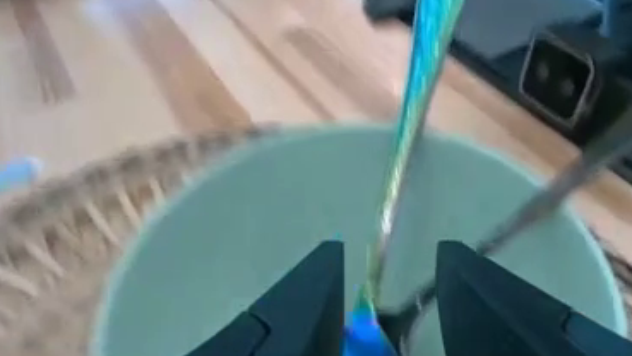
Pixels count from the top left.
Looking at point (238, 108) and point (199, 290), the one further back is point (238, 108).
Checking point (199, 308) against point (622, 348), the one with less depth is point (622, 348).
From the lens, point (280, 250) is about 22 centimetres away.
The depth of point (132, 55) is 42 centimetres.
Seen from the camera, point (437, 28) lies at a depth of 21 centimetres.
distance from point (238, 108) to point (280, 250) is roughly 16 centimetres
